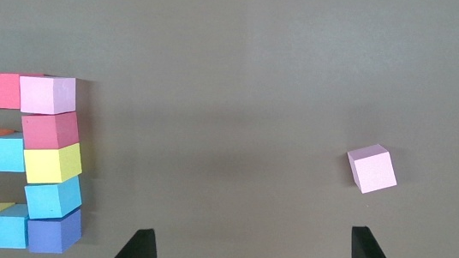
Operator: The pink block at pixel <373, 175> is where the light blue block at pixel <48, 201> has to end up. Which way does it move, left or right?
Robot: right
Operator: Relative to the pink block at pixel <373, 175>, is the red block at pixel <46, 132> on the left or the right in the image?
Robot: left
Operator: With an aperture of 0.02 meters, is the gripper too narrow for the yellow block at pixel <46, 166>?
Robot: yes
